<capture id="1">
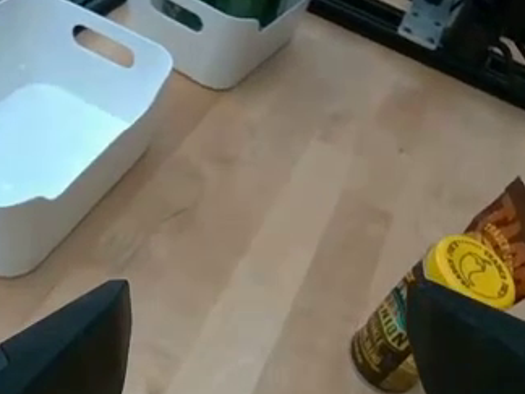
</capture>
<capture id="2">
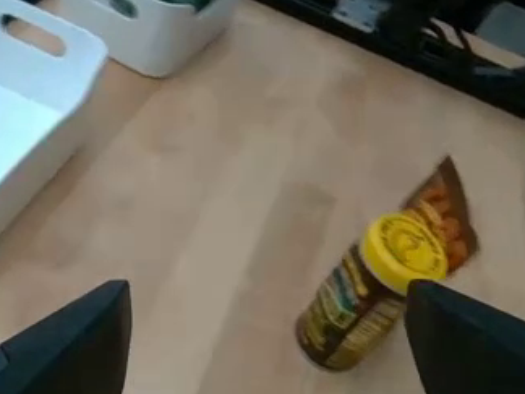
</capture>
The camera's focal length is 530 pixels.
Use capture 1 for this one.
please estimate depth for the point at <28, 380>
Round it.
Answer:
6 cm
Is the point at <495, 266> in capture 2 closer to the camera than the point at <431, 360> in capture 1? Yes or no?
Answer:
No
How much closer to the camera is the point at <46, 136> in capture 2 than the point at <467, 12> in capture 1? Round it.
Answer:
31 cm
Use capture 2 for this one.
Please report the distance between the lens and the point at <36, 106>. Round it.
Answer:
42 cm
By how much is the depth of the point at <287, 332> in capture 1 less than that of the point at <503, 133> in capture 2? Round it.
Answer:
29 cm
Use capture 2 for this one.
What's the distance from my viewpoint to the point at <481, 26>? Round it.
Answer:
91 cm
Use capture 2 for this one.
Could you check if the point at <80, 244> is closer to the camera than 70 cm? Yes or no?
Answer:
Yes
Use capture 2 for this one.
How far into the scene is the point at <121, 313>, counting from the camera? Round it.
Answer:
10 cm
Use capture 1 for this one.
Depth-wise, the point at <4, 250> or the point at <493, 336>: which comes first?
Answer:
The point at <493, 336>
